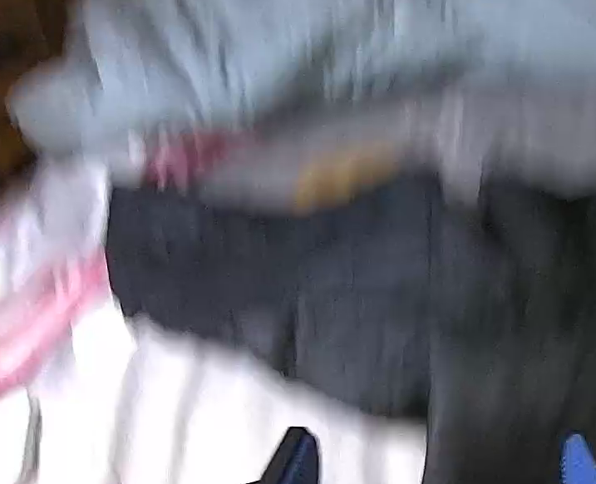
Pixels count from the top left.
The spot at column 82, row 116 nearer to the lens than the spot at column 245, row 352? Nope
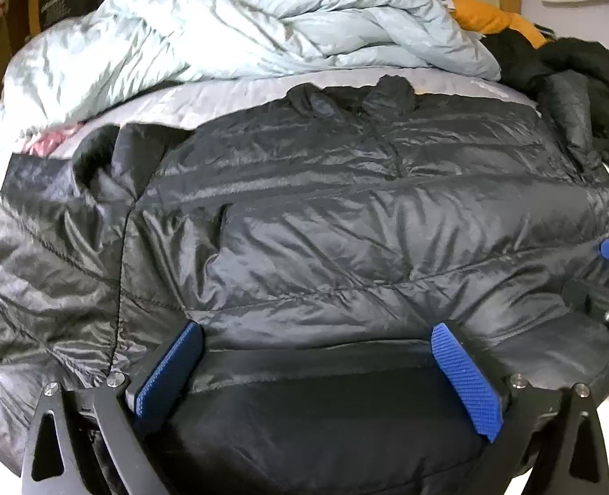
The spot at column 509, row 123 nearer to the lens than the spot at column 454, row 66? Yep
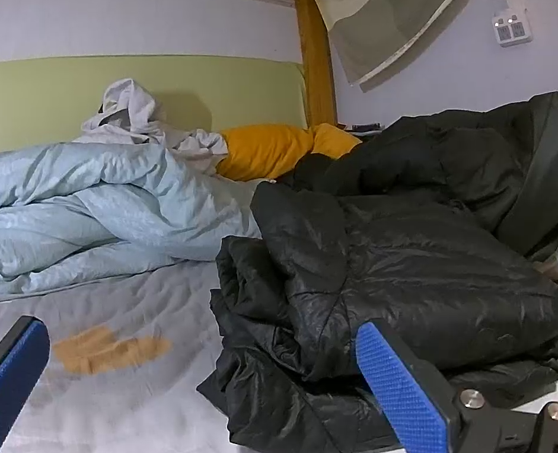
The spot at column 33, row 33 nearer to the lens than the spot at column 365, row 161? Nope
